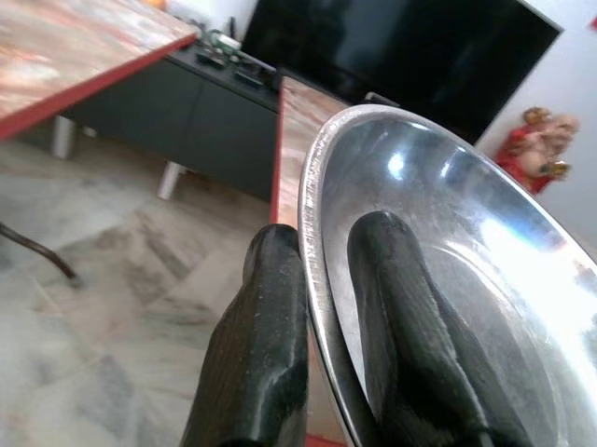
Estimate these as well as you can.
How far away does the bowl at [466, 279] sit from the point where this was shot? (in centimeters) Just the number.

18.5

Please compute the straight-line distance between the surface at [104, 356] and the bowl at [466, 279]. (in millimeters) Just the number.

950

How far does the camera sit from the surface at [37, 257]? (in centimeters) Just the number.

102.4

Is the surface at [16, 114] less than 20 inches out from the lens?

yes

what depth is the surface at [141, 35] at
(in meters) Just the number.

0.680

